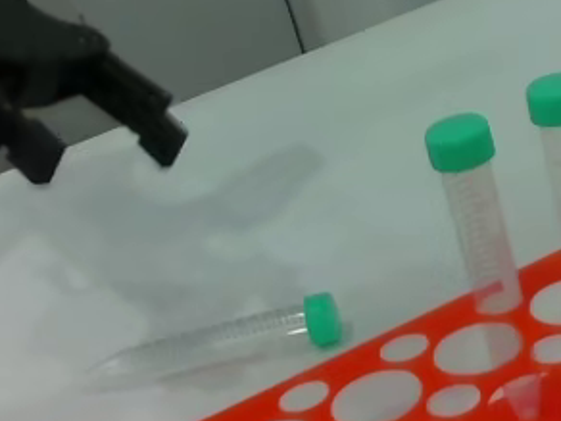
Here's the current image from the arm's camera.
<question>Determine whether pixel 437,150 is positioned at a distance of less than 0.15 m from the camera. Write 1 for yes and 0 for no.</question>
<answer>0</answer>
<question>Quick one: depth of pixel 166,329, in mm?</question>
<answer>586 mm.</answer>
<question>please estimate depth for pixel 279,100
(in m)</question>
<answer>0.825 m.</answer>
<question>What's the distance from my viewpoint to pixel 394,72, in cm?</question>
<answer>81.6 cm.</answer>
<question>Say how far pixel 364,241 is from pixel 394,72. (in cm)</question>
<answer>23.7 cm.</answer>
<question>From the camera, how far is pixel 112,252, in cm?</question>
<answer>68.0 cm.</answer>
